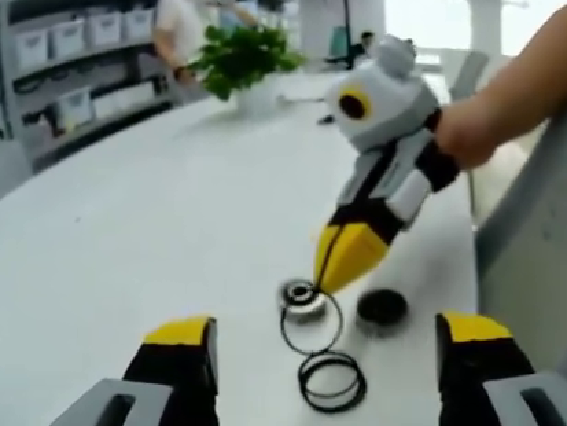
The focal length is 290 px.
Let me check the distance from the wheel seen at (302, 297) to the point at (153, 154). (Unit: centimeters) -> Approx. 62.5 cm
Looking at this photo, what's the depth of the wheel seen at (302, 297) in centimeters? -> Approx. 23.6 cm
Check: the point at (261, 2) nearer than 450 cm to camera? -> Yes
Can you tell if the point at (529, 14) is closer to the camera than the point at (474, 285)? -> No
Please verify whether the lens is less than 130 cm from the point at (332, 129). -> Yes
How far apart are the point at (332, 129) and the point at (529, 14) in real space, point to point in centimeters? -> Approx. 510.6 cm
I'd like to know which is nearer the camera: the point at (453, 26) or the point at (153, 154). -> The point at (153, 154)
